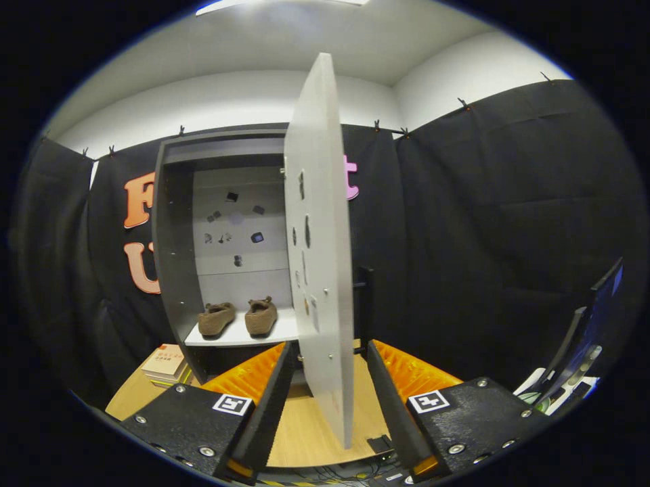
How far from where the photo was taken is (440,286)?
1020 mm

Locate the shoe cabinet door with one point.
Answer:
(319, 249)

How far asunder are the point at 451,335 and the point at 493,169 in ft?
3.12

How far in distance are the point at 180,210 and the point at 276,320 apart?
1.615 feet

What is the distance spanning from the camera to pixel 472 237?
33.78 inches

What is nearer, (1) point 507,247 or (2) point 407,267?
(1) point 507,247

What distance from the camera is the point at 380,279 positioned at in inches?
44.90

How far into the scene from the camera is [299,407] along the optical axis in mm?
498

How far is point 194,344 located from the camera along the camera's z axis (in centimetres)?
44.2

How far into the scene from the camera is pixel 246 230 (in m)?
0.75

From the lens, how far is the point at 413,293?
1175 millimetres

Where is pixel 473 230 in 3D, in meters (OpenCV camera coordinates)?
(0.678, -0.074, 0.853)

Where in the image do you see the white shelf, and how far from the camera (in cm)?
[288, 329], 55.6 cm

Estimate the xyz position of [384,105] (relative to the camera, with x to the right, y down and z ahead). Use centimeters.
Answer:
(42.6, -115.1, 126.9)

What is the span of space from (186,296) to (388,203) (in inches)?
42.13

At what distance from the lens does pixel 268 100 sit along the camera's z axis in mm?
1046

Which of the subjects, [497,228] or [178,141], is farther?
[497,228]

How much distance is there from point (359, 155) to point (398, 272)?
785 mm

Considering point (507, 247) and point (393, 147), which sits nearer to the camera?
point (507, 247)
